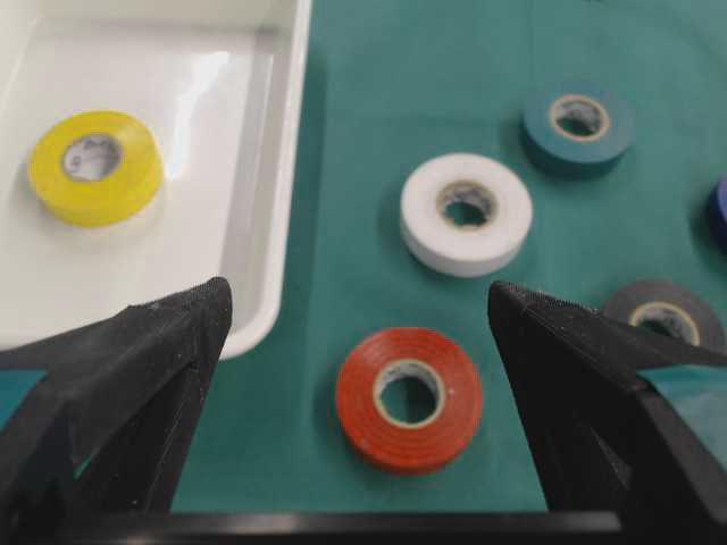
Input: For a two-finger grasp, how wide is the white tape at (470, 246)? In centimetres, please. No need to be exact.
Output: 8
Input: Check whether the yellow tape at (94, 170) measures more than 10 cm from side to side. (yes/no)
Output: No
Input: Would the red tape at (404, 449) make it through a 3 cm-wide passage? (yes/no)
Output: No
Input: I'd like to know the distance between the black tape at (654, 305) and the white tape at (470, 246). In centimetres, please. No need to be exact.
Output: 10
Input: I'm wondering how far the yellow tape at (94, 170) is from the red tape at (404, 449). In centimetres, please. No need to be exact.
Output: 25
